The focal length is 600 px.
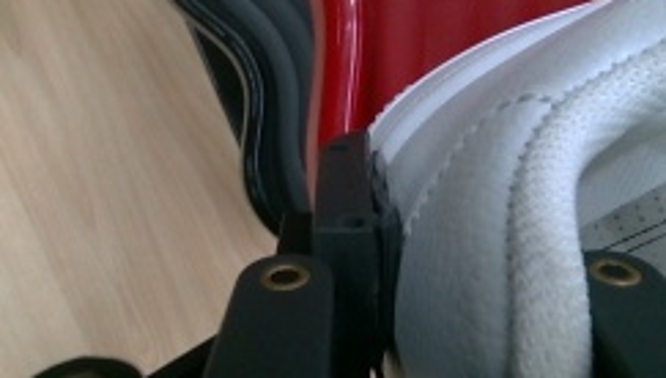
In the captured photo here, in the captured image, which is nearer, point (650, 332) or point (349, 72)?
point (650, 332)

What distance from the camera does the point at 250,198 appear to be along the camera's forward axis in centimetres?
40.0

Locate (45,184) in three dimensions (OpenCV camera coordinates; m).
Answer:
(-0.218, -0.004, 0.463)

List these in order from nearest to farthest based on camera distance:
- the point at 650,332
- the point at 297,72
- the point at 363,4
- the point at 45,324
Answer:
the point at 650,332 → the point at 363,4 → the point at 297,72 → the point at 45,324

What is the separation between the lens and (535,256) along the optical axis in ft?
0.221

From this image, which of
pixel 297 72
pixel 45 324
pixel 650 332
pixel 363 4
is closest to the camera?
pixel 650 332

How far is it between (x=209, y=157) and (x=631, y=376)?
1.496 ft

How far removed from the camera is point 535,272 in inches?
2.63

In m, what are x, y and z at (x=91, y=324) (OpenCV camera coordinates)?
(-0.184, 0.103, 0.475)

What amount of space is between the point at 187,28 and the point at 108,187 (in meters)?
0.141

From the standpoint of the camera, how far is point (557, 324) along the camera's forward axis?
0.212 ft

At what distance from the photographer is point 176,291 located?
0.489 m

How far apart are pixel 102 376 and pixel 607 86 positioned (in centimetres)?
6.6

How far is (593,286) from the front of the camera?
0.227 ft

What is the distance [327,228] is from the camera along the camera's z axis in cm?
8.1

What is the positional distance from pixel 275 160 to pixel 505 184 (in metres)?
0.334

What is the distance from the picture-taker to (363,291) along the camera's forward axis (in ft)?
0.276

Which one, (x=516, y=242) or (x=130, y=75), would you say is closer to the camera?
(x=516, y=242)

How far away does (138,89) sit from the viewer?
476 mm

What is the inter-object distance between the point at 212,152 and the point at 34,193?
5.31 inches

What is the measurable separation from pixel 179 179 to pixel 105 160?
0.189 feet

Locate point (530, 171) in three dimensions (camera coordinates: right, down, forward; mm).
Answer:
(24, -2, 70)

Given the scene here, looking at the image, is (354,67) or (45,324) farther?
(45,324)
